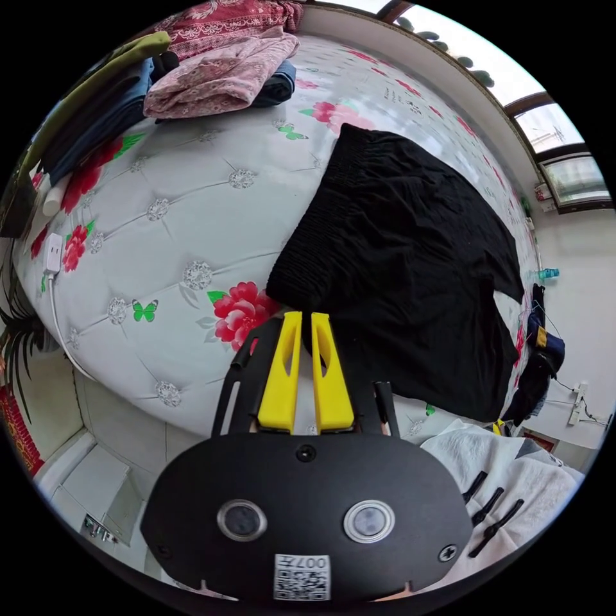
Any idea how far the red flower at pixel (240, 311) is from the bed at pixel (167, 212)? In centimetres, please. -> 16.0
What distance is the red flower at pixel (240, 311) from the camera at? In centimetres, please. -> 18.5
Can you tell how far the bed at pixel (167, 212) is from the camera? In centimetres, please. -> 15.9
